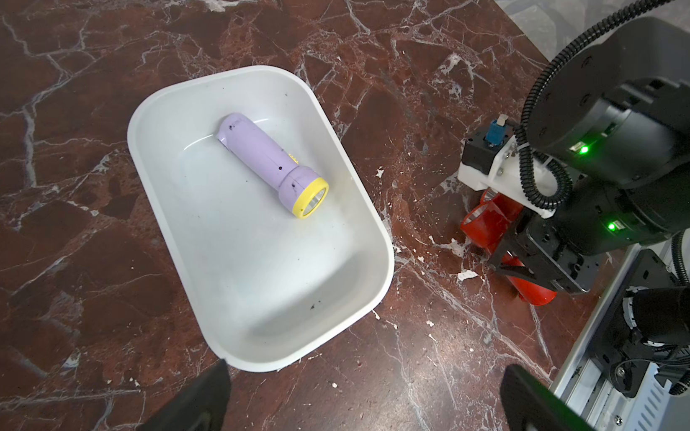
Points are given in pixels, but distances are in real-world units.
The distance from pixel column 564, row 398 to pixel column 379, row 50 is 48.5 cm.
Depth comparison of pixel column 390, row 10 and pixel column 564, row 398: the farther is pixel column 390, row 10.
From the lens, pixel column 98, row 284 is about 26.7 cm away.
